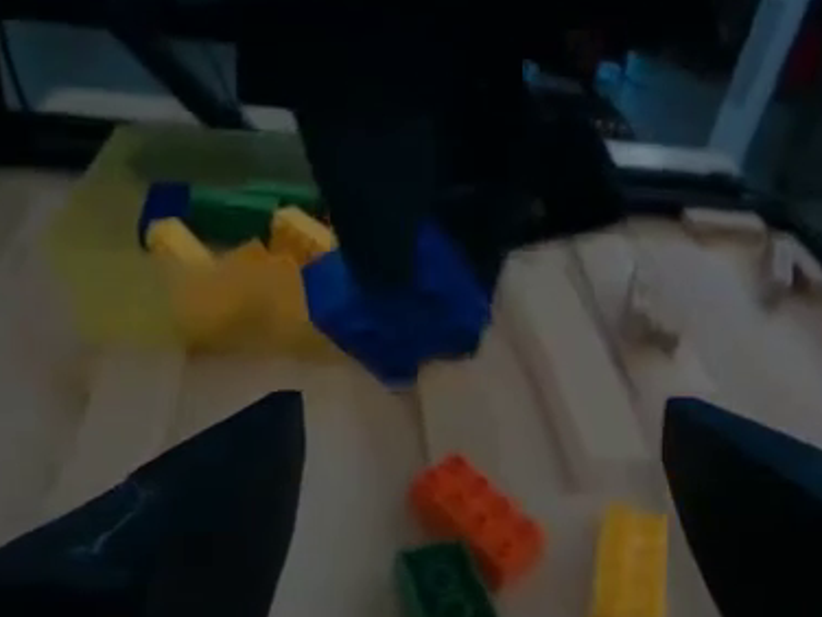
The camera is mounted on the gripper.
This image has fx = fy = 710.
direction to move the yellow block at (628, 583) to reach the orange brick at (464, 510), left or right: left
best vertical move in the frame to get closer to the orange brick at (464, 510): down
